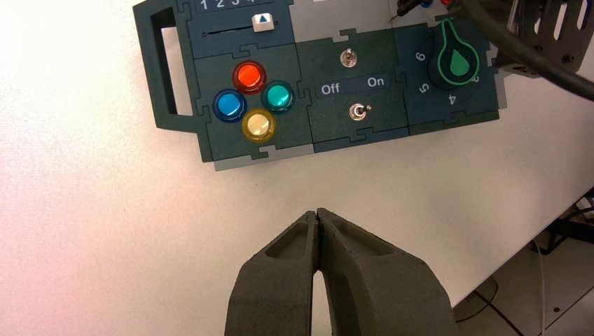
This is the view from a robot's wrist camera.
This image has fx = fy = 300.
How far does the camera sit from the point at (553, 234), in millimetres? A rough figure will do. Leave out the unit. -> 655
i need the depth for the point at (95, 303)
Use millimetres. A rough figure will do. Leave out the unit. -> 378
Distance from camera to the point at (129, 17): does it exceed 200 mm? True or false? -> True
Say whether the point at (491, 204) is located less than 1000 mm from the camera that shot this. True or false? -> True
